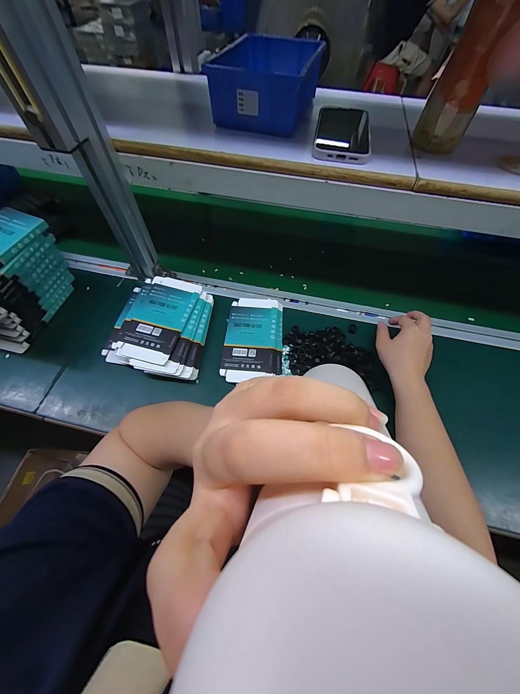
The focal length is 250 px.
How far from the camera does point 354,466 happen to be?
0.222 ft

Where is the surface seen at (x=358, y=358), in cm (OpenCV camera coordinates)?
(17.0, 2.0, 43.6)

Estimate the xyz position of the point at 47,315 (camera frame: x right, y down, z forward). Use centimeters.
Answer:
(-39.5, -5.9, 47.2)

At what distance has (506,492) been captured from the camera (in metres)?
0.352

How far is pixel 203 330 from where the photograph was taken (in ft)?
1.484

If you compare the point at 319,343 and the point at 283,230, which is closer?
the point at 319,343

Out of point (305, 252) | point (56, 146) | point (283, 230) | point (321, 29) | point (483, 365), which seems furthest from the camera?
point (321, 29)

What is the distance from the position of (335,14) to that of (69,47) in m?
0.856

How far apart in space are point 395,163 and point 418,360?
0.282 metres

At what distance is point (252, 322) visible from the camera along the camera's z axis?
469 mm

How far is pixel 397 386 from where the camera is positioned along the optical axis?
38.2 cm

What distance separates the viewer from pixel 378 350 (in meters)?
0.421

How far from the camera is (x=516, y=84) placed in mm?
698

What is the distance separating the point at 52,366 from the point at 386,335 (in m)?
0.568

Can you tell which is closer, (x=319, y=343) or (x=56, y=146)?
(x=56, y=146)

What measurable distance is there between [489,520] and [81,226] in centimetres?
98.7

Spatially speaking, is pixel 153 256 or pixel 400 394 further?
pixel 153 256

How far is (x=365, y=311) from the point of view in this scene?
509 millimetres

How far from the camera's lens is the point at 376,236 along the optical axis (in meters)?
0.662

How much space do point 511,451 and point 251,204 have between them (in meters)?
0.754

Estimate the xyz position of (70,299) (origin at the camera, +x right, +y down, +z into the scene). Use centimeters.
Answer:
(-37.6, -9.4, 50.4)

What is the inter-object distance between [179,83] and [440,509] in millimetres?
847

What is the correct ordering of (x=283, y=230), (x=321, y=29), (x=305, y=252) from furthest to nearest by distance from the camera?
(x=321, y=29), (x=283, y=230), (x=305, y=252)
